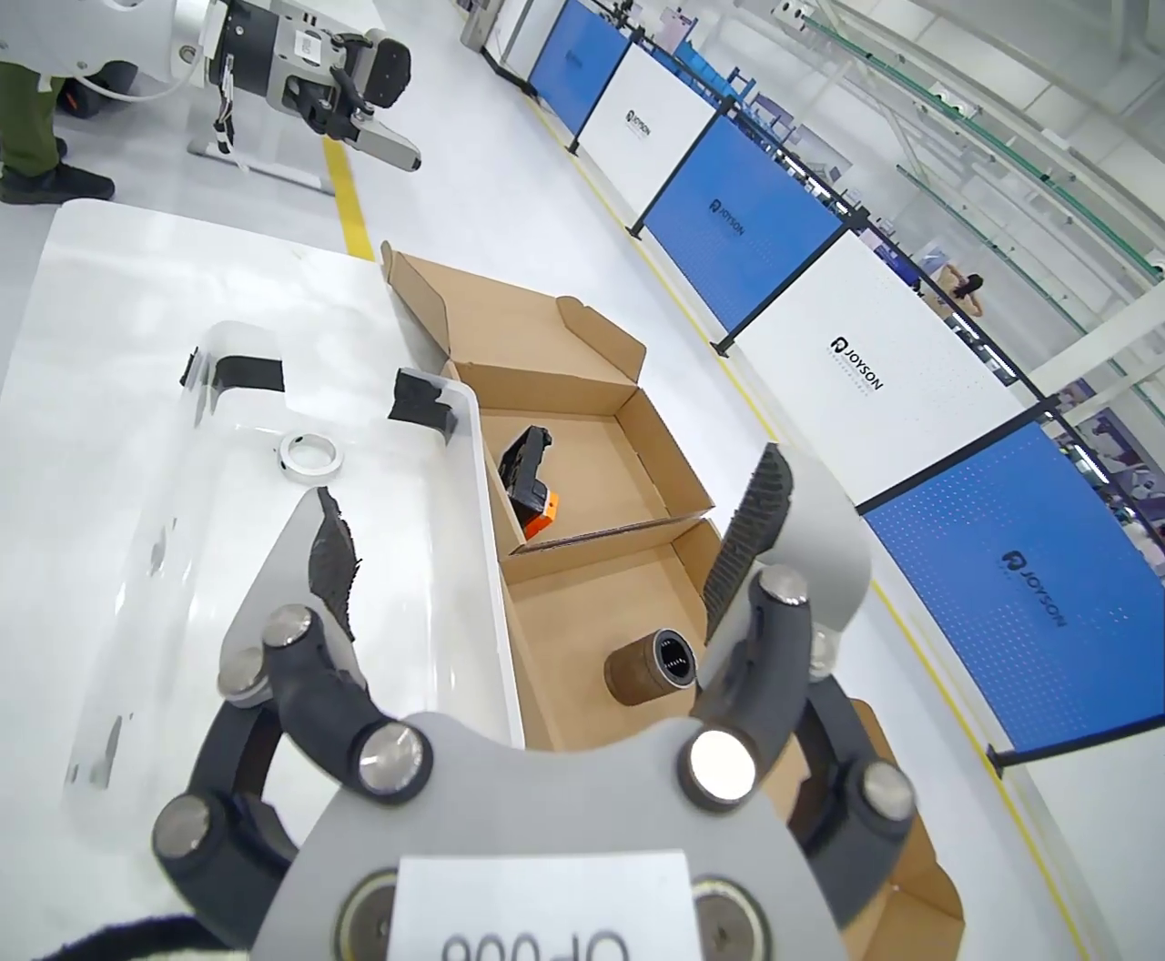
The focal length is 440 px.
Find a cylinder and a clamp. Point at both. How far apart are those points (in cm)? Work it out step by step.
Cylinder: pixel (650, 663), depth ≈ 36.6 cm
Clamp: pixel (530, 479), depth ≈ 41.6 cm
Offset in the image plane ≈ 18.6 cm
Depth offset = 41.6 - 36.6 = 5.0 cm
Distance = √(offset in the image plane² + depth offset²) = √(18.6² + 5.0²) = 19.3 cm
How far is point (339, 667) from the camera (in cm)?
7.6
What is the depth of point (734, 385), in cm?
280.0
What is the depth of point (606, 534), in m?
0.427
